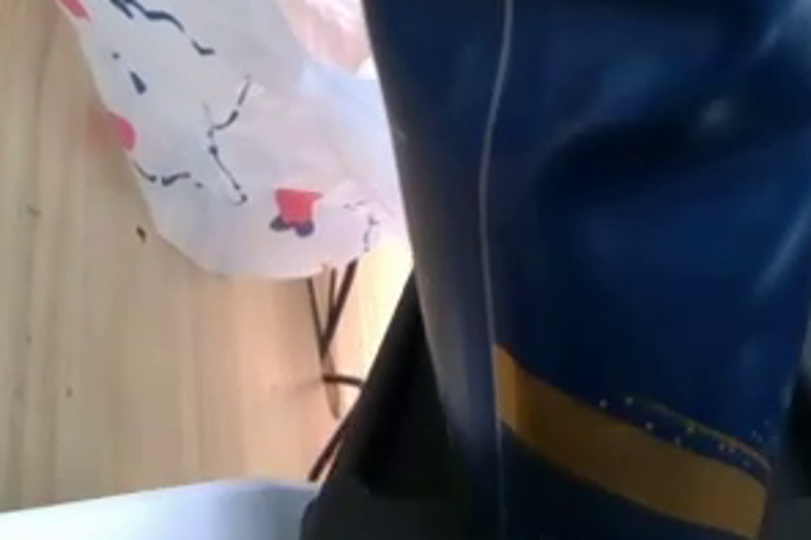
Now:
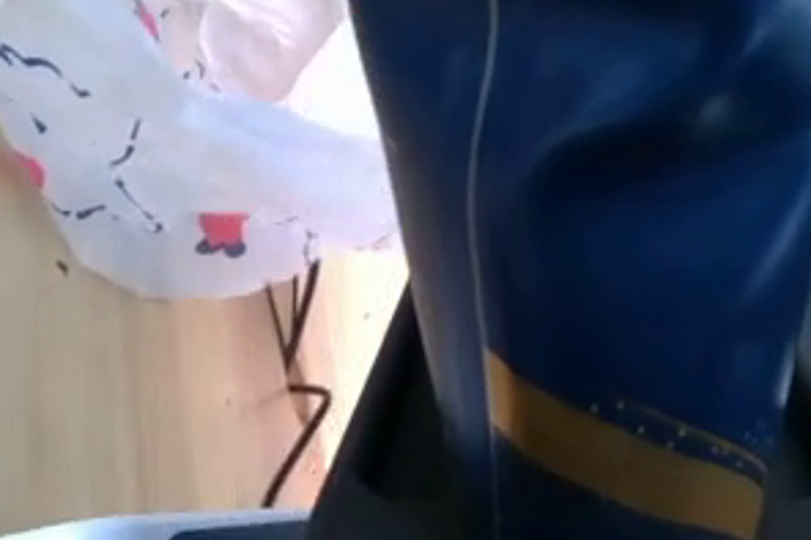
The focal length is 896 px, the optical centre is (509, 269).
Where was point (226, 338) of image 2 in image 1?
[272, 322]
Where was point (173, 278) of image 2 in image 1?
[240, 254]
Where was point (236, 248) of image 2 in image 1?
[306, 227]
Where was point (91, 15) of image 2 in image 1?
out of view
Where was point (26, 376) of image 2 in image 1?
[110, 339]
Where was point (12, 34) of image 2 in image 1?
out of view
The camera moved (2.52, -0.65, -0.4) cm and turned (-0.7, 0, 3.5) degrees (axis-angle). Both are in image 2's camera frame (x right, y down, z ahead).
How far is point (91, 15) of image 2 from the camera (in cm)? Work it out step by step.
Match in image 1: out of view, so can't triangulate
Depth by eye ≈ 17.2 cm
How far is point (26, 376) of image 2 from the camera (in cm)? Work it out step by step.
Match in image 1: (110, 339)
Lens distortion: small
Without the rotation = (110, 339) rotated by (0.7, 0, -3.5) degrees = (115, 352)
Shift in x = 115 - 26 = 89 px
Pixels from centre = 115 - 509 = -394 px
Depth = (focal length * move right - pixels from centre * move ahead) / shift = (896 * 2.52 - (-394) * (-0.4)) / 89 = (2257.92 - 157.6) / 89 = 2100.32 / 89 = 23.6 cm
